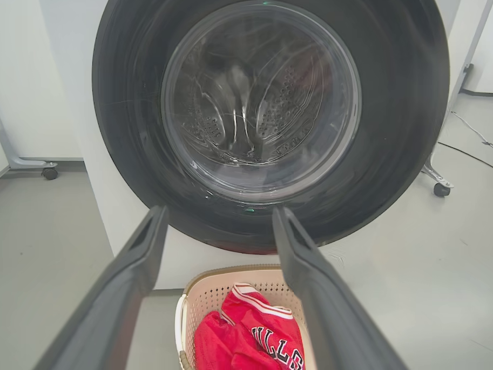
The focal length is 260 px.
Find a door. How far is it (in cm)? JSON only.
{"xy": [128, 115], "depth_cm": 40.1}
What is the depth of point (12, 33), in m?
0.889
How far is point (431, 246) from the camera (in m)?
0.802
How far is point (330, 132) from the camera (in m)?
0.423
